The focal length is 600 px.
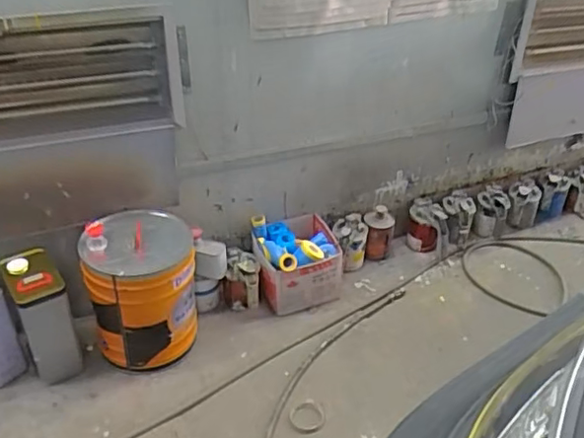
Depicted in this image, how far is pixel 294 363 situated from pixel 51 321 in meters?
0.613

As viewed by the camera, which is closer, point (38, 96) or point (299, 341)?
point (38, 96)

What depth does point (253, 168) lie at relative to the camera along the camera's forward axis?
164.3 centimetres

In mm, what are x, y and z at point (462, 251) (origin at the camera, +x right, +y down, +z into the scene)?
(570, 107, 1964)

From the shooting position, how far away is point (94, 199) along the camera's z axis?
152.5cm

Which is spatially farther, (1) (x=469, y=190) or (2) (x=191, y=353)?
(1) (x=469, y=190)

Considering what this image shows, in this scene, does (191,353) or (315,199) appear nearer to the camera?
(191,353)

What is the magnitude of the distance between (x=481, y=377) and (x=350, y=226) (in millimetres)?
1327

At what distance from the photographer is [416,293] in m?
1.789

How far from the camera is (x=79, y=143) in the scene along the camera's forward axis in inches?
57.85

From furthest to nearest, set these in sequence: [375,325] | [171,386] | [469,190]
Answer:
[469,190] > [375,325] > [171,386]

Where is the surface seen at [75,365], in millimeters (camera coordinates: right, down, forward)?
(-549, 373, 1553)

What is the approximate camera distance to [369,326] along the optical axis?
5.512ft

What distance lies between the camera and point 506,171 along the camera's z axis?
2034 millimetres

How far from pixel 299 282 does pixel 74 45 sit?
31.99 inches

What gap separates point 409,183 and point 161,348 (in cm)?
92.1

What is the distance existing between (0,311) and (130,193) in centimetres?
40.3

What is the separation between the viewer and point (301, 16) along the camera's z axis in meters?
1.466

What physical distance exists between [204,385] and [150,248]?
1.231ft

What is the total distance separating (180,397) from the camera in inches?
58.32

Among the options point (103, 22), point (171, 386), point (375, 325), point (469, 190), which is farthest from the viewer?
point (469, 190)

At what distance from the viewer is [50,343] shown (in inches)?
60.35

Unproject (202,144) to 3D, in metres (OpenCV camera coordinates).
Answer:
(-0.220, -0.184, 1.493)
